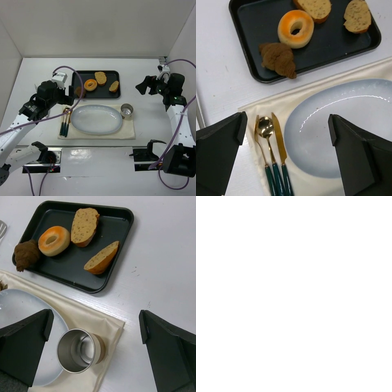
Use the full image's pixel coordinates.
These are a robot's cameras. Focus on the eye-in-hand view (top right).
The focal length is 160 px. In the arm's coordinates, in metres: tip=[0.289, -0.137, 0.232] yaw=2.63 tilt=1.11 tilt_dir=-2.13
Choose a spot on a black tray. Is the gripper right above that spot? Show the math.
Black tray: at (334, 41)
Going straight down, the gripper lands at: (280, 128)
Error right in the image ≈ 0.133 m
Error up in the image ≈ 0.224 m
Image right, in the arm's axes = (cos(yaw), sin(yaw)) = (cos(2.63), sin(2.63)) = (-0.872, 0.490)
Image up, in the arm's axes = (-sin(yaw), cos(yaw)) = (-0.490, -0.872)
Move = error right × image right + error up × image up = 0.133 × (-0.872, 0.490) + 0.224 × (-0.490, -0.872) = (-0.226, -0.130) m
Goal = tip + move = (0.289, -0.137) + (-0.226, -0.130) = (0.063, -0.267) m
Distance to move = √((-0.226)² + (-0.130)²) = 0.261 m
Lined up (within 0.02 m)? 0.261 ≥ 0.02, so no
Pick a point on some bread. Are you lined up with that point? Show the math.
Bread: at (278, 58)
Going straight down, the gripper lands at: (280, 128)
Error right in the image ≈ -0.009 m
Error up in the image ≈ 0.139 m
Image right, in the arm's axes = (cos(yaw), sin(yaw)) = (cos(2.63), sin(2.63)) = (-0.872, 0.490)
Image up, in the arm's axes = (-sin(yaw), cos(yaw)) = (-0.490, -0.872)
Move = error right × image right + error up × image up = -0.009 × (-0.872, 0.490) + 0.139 × (-0.490, -0.872) = (-0.060, -0.126) m
Goal = tip + move = (0.289, -0.137) + (-0.060, -0.126) = (0.229, -0.263) m
Distance to move = √((-0.060)² + (-0.126)²) = 0.140 m
Lined up (within 0.02 m)? 0.140 ≥ 0.02, so no
